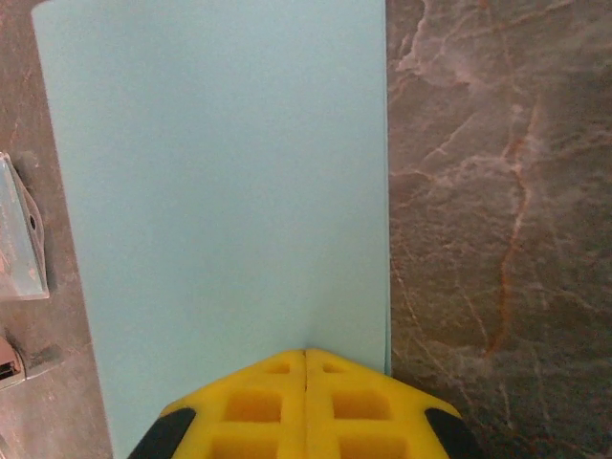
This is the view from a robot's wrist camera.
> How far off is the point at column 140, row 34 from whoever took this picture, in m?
Looks like 0.111 m.
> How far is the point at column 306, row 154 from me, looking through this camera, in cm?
Somewhere near 8.1 cm.
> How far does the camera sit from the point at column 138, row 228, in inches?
Around 5.3 in.
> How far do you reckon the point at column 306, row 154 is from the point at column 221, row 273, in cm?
Somewhere around 4.6 cm.
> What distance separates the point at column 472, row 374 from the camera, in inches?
Looks like 2.7 in.
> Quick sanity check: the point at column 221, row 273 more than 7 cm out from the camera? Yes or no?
yes
